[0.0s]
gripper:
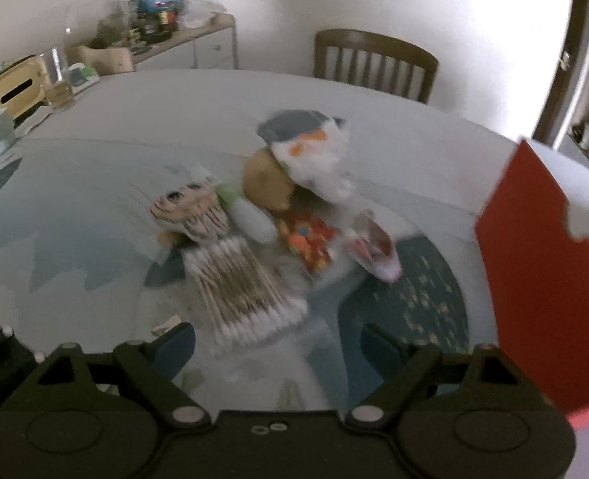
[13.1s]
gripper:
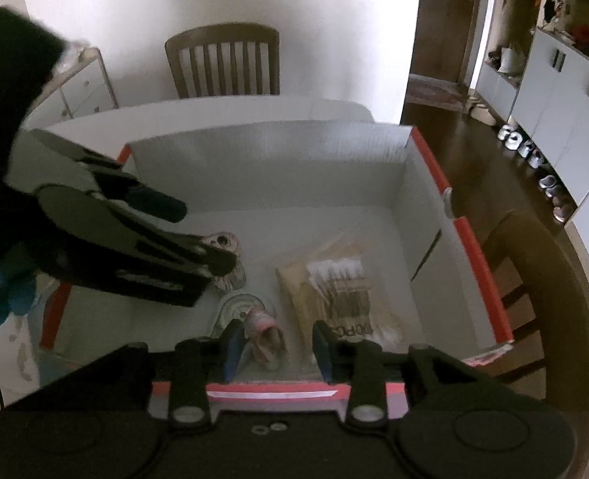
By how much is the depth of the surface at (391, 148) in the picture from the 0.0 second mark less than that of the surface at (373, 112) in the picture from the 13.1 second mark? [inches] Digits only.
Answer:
33.4
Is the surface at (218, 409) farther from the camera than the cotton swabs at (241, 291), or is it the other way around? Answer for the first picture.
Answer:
cotton swabs at (241, 291)
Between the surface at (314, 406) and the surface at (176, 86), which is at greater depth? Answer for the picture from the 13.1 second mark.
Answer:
surface at (176, 86)
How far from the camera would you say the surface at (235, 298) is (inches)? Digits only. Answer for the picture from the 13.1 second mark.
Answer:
9.7
